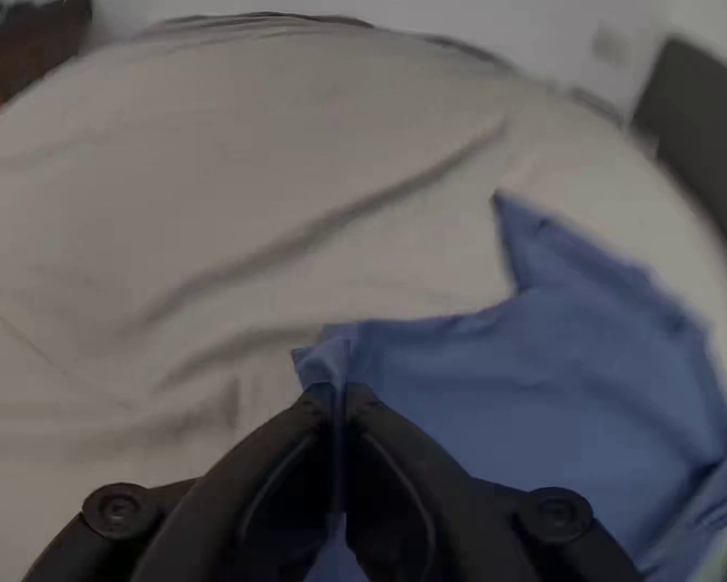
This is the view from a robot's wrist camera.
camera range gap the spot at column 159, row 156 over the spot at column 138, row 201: 3.2 centimeters
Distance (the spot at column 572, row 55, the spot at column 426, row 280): 119.7 centimeters
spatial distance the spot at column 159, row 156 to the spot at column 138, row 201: 6.3 centimeters
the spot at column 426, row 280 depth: 20.6 centimeters
